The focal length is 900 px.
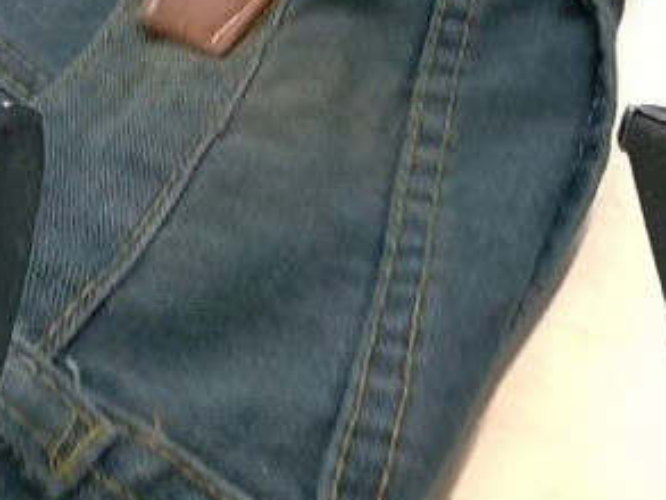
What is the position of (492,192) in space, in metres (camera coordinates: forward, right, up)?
(0.214, 0.037, 0.014)

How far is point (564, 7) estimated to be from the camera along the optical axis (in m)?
0.240

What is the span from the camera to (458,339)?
0.195m

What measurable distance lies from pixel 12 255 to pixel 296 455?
0.315 ft

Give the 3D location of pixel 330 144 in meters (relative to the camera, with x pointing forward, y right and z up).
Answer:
(0.212, -0.001, 0.025)

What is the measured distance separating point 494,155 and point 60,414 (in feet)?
0.386

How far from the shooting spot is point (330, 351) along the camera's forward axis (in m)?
0.188

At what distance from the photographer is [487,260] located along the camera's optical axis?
206 millimetres

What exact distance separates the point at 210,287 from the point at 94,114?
51 mm

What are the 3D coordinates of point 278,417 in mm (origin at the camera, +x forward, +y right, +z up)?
(176, -11, -31)

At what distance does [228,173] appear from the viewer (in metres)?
0.202

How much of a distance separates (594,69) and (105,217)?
13.2 centimetres

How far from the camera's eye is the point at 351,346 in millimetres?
190

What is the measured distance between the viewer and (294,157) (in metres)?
0.208

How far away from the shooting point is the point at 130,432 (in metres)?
0.162

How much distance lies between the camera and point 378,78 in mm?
224

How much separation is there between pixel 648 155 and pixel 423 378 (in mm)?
96

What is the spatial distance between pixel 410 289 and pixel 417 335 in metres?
0.011

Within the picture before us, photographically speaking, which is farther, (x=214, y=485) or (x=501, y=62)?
(x=501, y=62)
